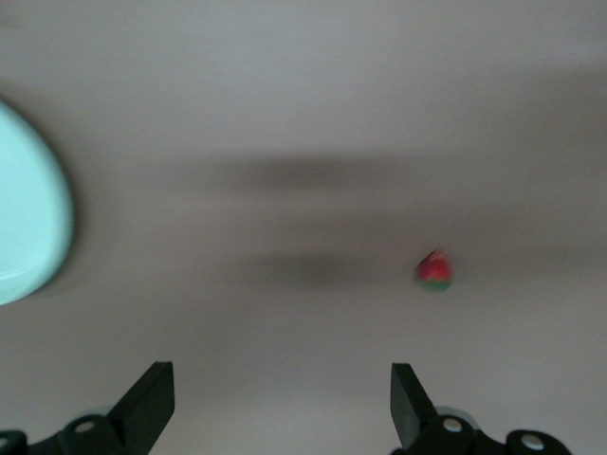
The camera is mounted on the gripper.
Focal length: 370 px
The estimated depth of the point at (561,53) from the camera is 30.1 centimeters.
Looking through the camera, the point at (149,248) is about 34.1 centimeters away.
Between the point at (148,407) and the point at (213,315), the nearer to the camera turns out to be the point at (148,407).
Between the point at (383,268) and the point at (360,81), the greater distance from the camera belongs to the point at (383,268).
